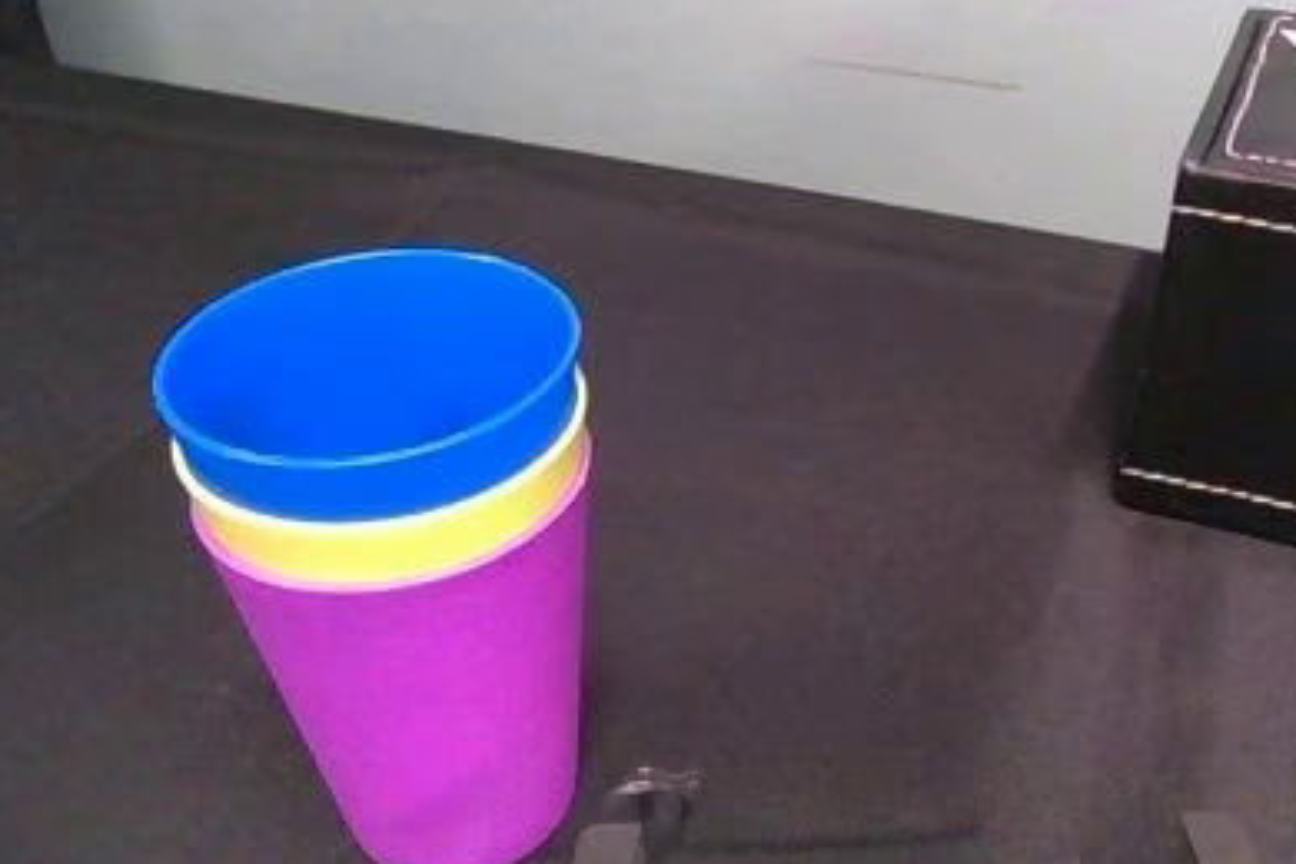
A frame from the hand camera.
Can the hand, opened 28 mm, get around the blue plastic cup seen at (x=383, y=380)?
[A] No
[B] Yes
[A]
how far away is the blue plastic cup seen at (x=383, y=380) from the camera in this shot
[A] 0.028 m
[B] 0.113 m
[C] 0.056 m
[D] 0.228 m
[D]
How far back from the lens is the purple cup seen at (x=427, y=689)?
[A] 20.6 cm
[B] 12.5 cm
[A]
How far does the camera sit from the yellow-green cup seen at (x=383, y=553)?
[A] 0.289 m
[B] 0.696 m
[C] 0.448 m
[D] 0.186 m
[D]
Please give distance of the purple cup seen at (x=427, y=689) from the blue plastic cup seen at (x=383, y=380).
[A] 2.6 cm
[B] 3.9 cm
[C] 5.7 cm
[C]
